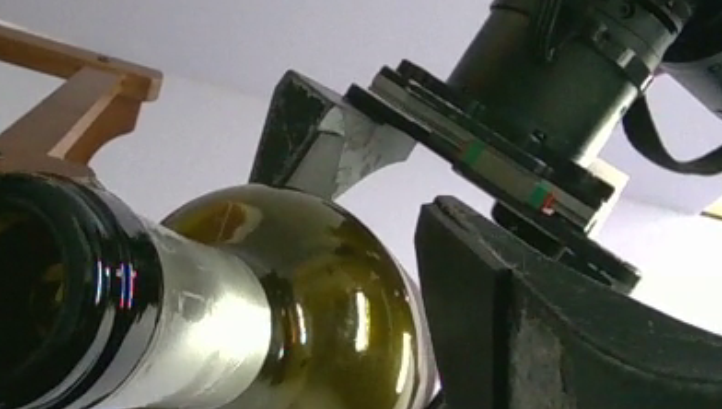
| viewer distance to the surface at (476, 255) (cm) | 11 |
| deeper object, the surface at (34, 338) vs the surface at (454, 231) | surface at (454, 231) |
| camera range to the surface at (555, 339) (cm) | 8 |
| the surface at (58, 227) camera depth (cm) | 9 |
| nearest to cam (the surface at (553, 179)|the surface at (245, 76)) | surface at (553, 179) |
